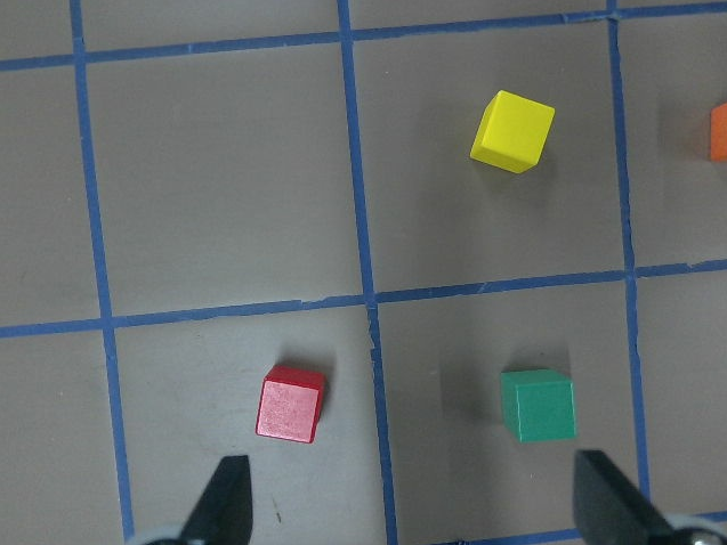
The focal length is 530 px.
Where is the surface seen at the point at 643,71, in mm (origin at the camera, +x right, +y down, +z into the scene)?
(256, -184, 482)

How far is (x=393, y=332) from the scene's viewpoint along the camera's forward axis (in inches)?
19.11

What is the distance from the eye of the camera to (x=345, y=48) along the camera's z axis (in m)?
0.476

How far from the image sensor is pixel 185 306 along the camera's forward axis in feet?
1.579

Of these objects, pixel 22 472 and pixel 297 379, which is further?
pixel 22 472

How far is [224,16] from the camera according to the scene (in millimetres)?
474

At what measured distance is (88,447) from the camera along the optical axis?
482mm

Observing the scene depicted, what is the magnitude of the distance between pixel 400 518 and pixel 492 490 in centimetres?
9.0

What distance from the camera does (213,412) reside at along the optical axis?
0.485 meters

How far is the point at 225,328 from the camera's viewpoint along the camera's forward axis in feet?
1.583

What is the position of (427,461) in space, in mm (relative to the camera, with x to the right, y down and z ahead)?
(59, 175, 489)

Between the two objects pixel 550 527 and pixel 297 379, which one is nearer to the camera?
pixel 297 379

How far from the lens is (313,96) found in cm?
47.7

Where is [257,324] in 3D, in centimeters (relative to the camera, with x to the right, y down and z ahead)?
(-9.7, 4.7, 48.3)

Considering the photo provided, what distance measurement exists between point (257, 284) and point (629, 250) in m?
0.343

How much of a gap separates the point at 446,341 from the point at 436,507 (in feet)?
0.511

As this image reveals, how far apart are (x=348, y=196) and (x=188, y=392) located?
23.1 cm

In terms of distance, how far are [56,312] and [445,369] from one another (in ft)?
1.171

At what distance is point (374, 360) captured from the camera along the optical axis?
1.595ft

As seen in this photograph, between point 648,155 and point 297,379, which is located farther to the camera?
point 648,155

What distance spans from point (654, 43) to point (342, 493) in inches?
19.79
